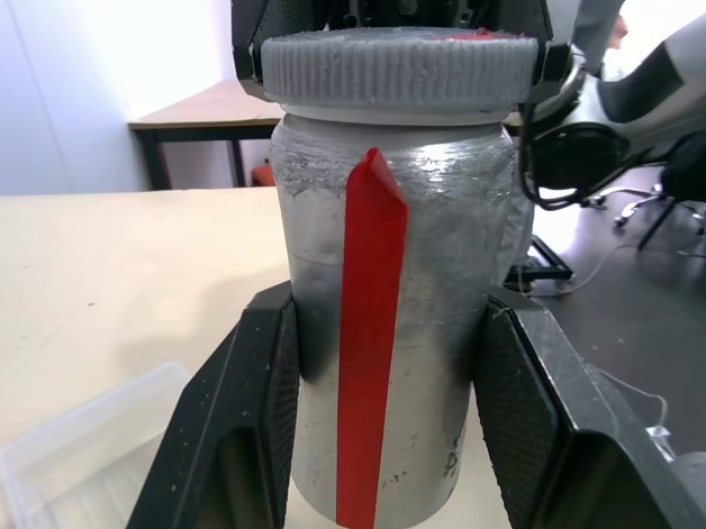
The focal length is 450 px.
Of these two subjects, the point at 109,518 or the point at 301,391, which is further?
the point at 109,518

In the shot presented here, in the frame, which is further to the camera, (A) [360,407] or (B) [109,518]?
(B) [109,518]

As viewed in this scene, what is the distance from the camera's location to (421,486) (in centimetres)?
9.5

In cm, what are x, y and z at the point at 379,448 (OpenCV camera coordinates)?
(0.5, 3.7, 8.8)

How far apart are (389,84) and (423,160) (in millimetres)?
12

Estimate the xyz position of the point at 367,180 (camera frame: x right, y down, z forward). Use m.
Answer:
(0.002, -0.012, 0.065)

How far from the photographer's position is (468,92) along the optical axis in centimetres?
6.2

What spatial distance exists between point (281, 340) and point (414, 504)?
2.09 inches

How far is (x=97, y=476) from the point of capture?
27.5cm

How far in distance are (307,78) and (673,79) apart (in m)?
0.332

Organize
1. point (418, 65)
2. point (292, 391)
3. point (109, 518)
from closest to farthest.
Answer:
point (418, 65), point (292, 391), point (109, 518)

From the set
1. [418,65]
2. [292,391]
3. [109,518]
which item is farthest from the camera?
[109,518]

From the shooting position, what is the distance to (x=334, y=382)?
8.4 cm

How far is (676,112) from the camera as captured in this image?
29.7cm

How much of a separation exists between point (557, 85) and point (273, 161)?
0.048 metres

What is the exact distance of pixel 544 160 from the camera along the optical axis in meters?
0.338

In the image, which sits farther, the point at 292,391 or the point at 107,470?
the point at 107,470

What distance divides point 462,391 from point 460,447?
2.1 centimetres

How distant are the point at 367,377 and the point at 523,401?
0.027 meters

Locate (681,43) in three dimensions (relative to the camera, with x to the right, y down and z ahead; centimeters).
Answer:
(21.8, -14.7, 29.1)

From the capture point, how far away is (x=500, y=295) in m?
0.086

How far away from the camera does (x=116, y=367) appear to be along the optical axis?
366 millimetres

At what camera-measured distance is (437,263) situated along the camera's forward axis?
0.232ft
